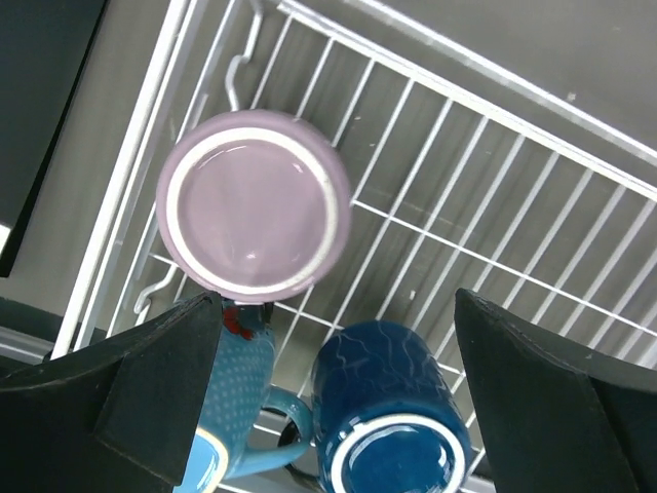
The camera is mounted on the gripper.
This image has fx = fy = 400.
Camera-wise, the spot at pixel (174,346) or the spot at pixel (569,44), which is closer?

spot at pixel (174,346)

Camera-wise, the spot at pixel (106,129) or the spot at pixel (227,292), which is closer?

spot at pixel (227,292)

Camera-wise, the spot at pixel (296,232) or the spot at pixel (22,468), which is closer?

spot at pixel (22,468)

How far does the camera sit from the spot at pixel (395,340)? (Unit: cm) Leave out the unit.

25.3

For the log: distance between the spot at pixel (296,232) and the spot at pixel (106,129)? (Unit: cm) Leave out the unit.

19.1

